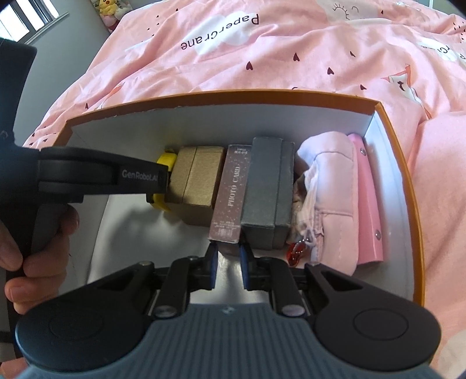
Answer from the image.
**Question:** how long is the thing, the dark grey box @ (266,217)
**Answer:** 92mm

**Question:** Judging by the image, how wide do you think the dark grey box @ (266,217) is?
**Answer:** 33mm

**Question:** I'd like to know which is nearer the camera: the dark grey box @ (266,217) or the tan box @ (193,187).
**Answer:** the dark grey box

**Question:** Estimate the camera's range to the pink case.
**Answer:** 116mm

